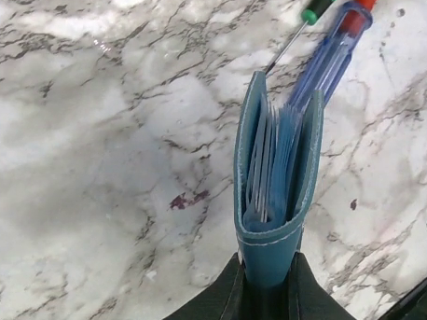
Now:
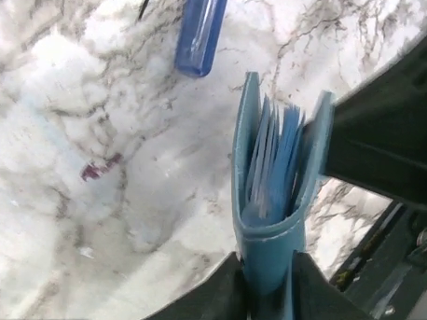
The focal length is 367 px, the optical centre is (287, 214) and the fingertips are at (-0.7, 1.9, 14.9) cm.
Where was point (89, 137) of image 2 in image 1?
[188, 171]
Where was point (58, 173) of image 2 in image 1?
[152, 198]
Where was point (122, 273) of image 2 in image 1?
[174, 301]
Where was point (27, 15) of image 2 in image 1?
[175, 56]
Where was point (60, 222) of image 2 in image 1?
[138, 242]
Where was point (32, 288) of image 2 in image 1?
[95, 298]
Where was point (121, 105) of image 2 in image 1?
[223, 149]
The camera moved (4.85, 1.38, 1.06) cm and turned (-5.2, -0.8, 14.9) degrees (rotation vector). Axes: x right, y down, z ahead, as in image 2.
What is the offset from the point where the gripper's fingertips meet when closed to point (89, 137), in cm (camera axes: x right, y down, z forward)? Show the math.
Same point in image 1: (188, 171)
Lens distortion: small
With the camera's turn undone = (188, 171) rotated by (5.2, 0.8, -14.9) degrees = (180, 164)
Disparity in x = 180 - 89 = 91 px
Pixels from centre = 180 - 287 = -107 px
Depth = (focal length × move right - pixels from centre × move ahead) / disparity = (367 × 4.85 - (-107) × 1.06) / 91 = (1779.95 - (-113.42)) / 91 = 1893.37 / 91 = 20.8 cm
Right of the camera = (x - centre x) × depth / focal length = (89 - 287) × 20.8 / 367 = -11.2 cm
Down from the camera = (y - centre y) × depth / focal length = (137 - 214) × 20.8 / 367 = -4.4 cm
Offset = (right, down, depth) - fingertips = (-11.2, -4.4, 20.8) - (-0.7, 1.9, 14.9) = (-10.5, -6.3, 5.9) cm
Is that point where the fingertips would close? no
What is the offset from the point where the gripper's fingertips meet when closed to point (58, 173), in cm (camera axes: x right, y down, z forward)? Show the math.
Same point in image 1: (152, 198)
Lens distortion: small
With the camera's turn undone = (152, 198) rotated by (5.2, 0.8, -14.9) degrees = (153, 200)
Disparity in x = 153 - 58 = 95 px
Pixels from centre = 153 - 287 = -134 px
Depth = (focal length × move right - pixels from centre × move ahead) / disparity = (367 × 4.85 - (-134) × 1.06) / 95 = (1779.95 - (-142.04)) / 95 = 1921.99 / 95 = 20.2 cm
Right of the camera ≈ -12.8 cm
Down from the camera ≈ -2.3 cm
Offset = (right, down, depth) - fingertips = (-12.8, -2.3, 20.2) - (-0.7, 1.9, 14.9) = (-12.1, -4.2, 5.3) cm
Is that point where the fingertips would close? no
